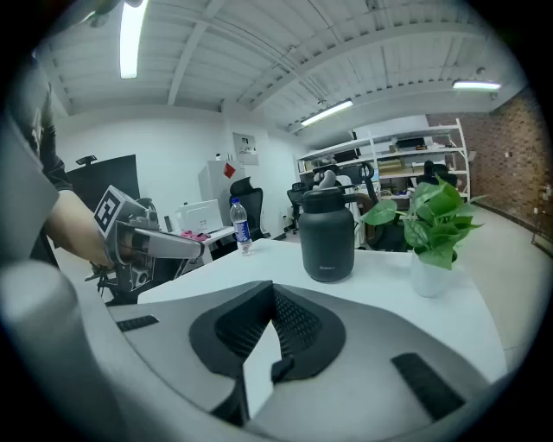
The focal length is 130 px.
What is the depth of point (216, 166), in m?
1.424
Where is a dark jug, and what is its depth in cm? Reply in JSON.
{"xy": [327, 236], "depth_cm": 25.9}
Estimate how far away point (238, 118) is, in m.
1.980
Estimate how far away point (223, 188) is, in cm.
149.1
